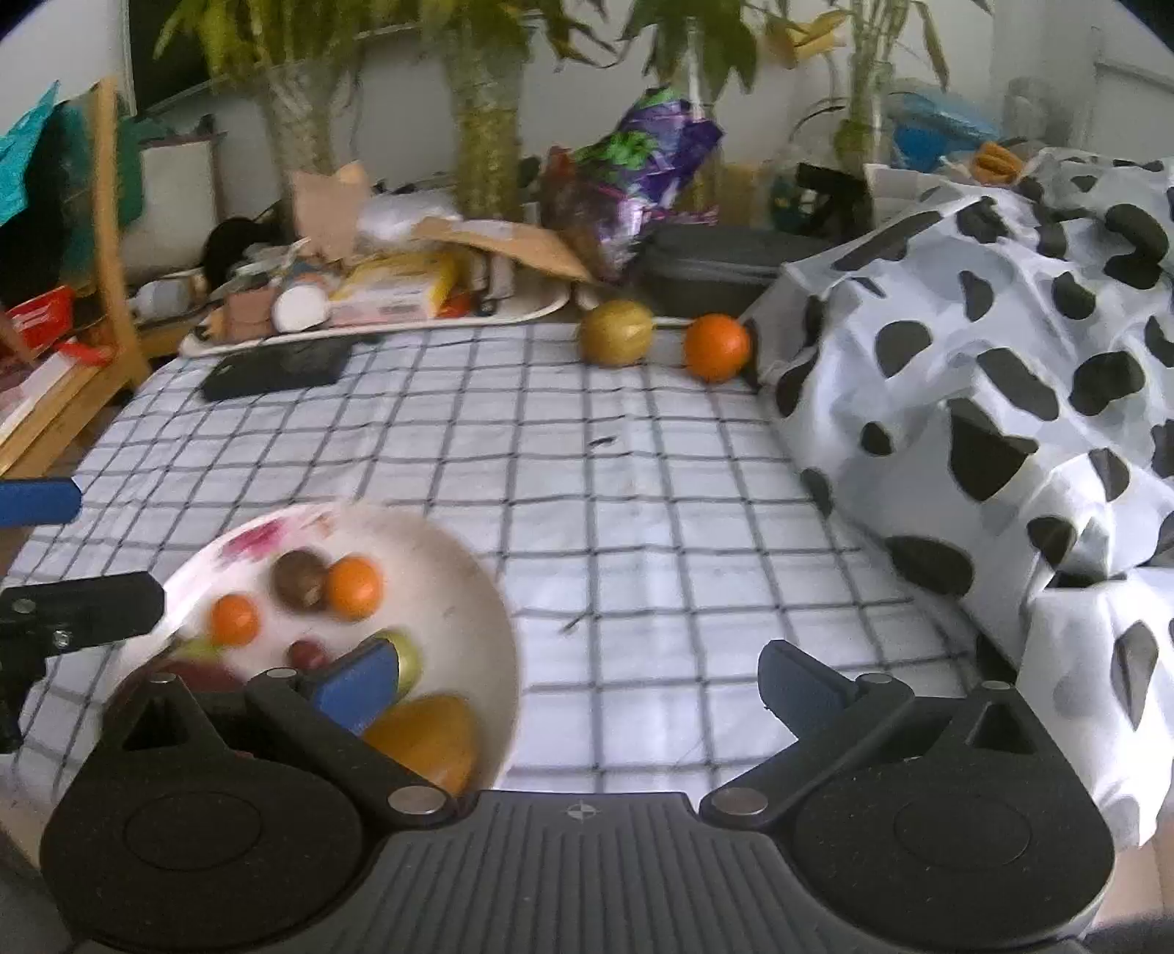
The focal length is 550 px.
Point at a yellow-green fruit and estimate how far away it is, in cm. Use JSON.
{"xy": [614, 332], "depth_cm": 39.1}
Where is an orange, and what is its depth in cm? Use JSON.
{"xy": [715, 346], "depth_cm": 38.3}
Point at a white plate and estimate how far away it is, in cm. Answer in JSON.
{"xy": [456, 579], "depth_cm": 24.6}
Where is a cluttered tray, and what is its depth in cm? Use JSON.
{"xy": [382, 293], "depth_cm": 47.1}
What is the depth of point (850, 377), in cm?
32.8
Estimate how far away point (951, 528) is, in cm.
23.3
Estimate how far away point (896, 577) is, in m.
0.27
